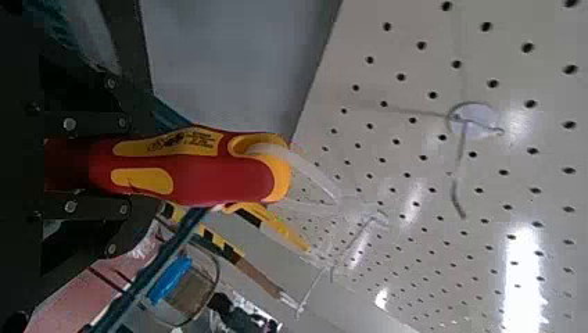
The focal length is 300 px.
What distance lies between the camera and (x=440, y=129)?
0.840 feet

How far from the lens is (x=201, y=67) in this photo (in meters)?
0.40

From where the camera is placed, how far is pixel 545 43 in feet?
0.61

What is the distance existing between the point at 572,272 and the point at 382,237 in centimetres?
18.5

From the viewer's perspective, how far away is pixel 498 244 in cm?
30.5

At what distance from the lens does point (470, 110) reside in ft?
0.76

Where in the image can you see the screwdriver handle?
[167,160]

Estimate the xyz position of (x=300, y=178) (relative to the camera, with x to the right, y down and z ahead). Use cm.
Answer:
(0.6, 1.1, 39.3)

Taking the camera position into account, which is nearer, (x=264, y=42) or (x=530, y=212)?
(x=530, y=212)

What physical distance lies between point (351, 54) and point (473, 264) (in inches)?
10.72

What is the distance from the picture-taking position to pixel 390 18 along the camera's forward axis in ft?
0.72

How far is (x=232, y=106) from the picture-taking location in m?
0.41

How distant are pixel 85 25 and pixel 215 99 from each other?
24.4 centimetres

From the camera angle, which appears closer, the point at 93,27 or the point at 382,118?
the point at 93,27

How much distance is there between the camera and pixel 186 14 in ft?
1.15

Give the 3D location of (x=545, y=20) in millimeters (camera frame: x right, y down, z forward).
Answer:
(150, -90, 179)

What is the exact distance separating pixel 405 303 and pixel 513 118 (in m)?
0.35

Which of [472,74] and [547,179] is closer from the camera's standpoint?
[472,74]
